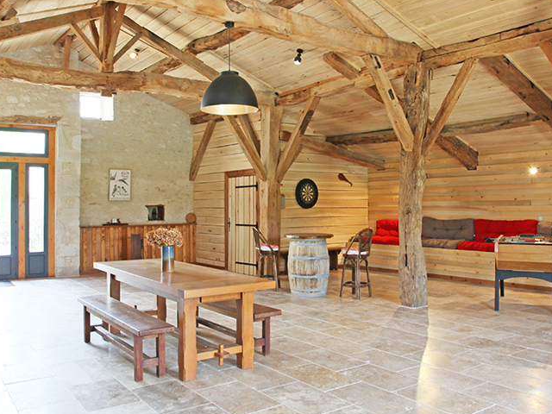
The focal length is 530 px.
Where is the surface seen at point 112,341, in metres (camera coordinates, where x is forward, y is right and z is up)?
(4.49, -1.40, -1.15)

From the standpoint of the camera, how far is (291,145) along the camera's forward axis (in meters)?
8.84

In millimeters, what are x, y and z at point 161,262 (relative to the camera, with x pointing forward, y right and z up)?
(4808, -1048, -506)

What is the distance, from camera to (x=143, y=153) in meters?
10.8

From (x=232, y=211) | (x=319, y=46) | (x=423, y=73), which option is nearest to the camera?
(x=319, y=46)

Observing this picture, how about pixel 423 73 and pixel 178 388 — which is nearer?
pixel 178 388

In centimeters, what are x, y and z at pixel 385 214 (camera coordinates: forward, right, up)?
(1111, 221, -15)

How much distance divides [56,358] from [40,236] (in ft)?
18.7

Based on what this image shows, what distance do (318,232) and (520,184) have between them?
11.7ft

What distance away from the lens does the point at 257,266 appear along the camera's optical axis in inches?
366

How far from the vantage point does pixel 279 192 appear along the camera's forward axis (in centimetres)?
906

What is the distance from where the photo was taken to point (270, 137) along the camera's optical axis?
8926mm

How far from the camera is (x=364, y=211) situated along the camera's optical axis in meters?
11.3

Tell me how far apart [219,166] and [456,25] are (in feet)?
18.9

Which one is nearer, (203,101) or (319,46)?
(203,101)

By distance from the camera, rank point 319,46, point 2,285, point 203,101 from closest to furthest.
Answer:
point 203,101
point 319,46
point 2,285

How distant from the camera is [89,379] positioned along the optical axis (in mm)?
3881

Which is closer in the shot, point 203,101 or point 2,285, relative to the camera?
point 203,101

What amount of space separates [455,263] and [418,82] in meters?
3.82

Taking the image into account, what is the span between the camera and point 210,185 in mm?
11142

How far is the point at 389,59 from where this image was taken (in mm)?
6687

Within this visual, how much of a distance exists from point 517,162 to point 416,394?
22.4 ft

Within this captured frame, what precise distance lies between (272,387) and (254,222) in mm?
6007
